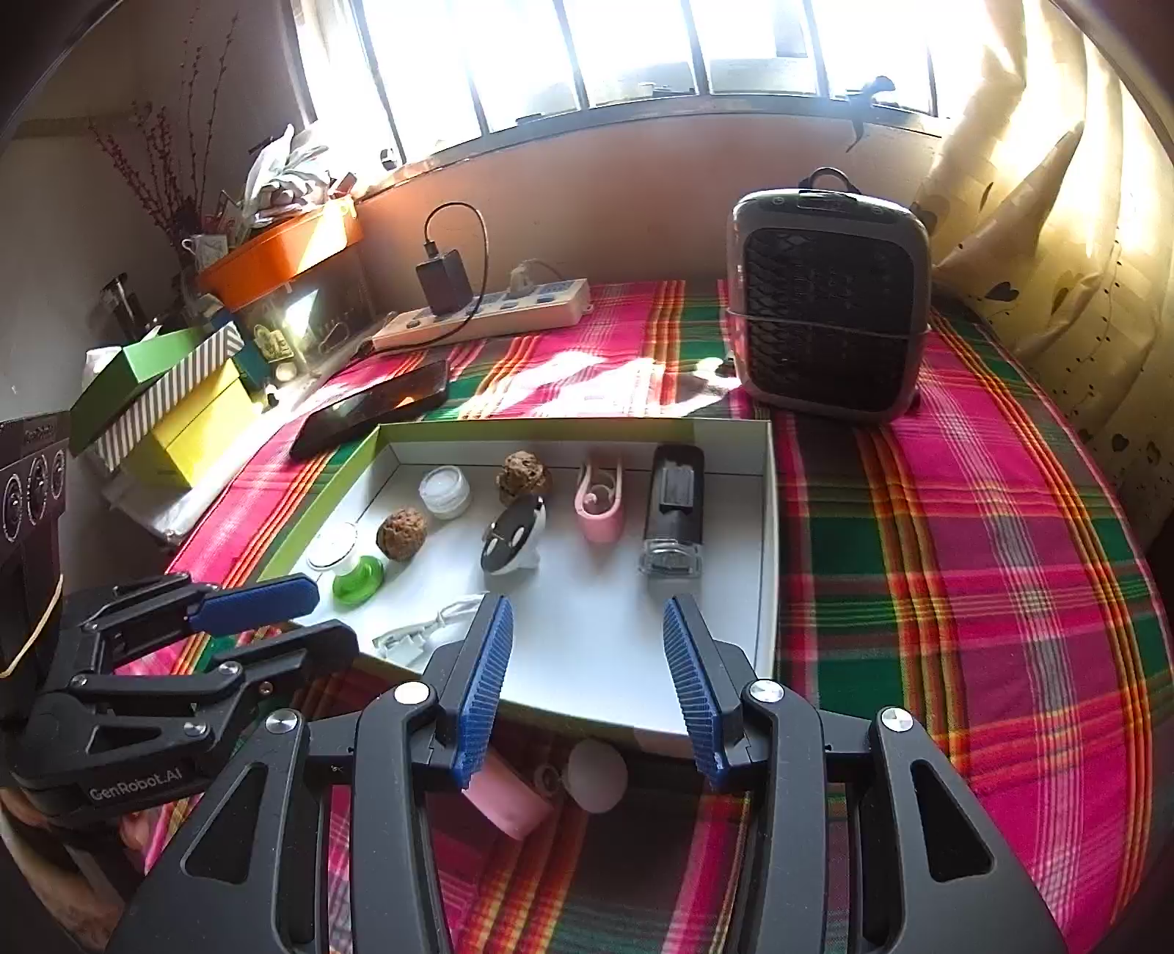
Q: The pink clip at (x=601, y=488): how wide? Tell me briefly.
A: I'd estimate 0.022 m.
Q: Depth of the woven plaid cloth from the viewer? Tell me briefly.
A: The depth is 0.153 m.
